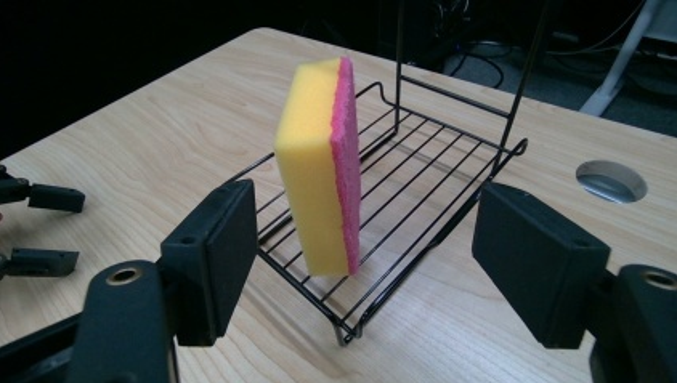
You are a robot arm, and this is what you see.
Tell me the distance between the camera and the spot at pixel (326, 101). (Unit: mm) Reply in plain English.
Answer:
153mm, roughly.
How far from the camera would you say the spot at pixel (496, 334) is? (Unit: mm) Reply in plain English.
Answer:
It's roughly 217mm from the lens.
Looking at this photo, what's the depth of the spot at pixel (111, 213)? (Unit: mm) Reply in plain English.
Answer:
It's about 330mm away.
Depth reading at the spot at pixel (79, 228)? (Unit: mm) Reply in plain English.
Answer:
Estimated at 322mm.
